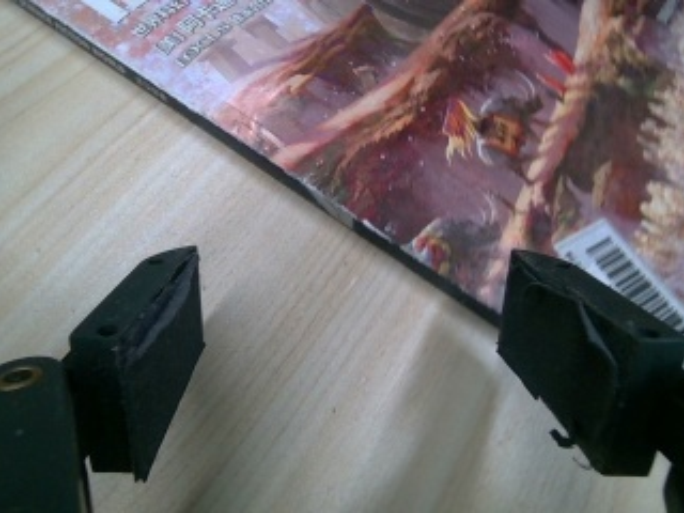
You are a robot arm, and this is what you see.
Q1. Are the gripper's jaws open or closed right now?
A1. Open, with nothing between them

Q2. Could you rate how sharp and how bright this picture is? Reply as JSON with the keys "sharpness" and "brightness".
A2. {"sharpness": "slightly soft", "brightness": "moderate"}

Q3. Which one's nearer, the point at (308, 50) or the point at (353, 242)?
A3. The point at (353, 242).

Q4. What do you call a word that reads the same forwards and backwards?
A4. A word that reads the same in both directions is called a palindrome.

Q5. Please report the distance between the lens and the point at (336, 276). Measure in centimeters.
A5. 11.6 cm.

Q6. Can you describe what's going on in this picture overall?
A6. A black two-jaw gripper hovers over a pale wood-grain surface. Beyond it lies a publication with a colourful illustrated cover in reds, browns and purples, with some lettering and a barcode sticker on it.

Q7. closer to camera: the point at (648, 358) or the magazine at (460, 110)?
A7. The point at (648, 358).

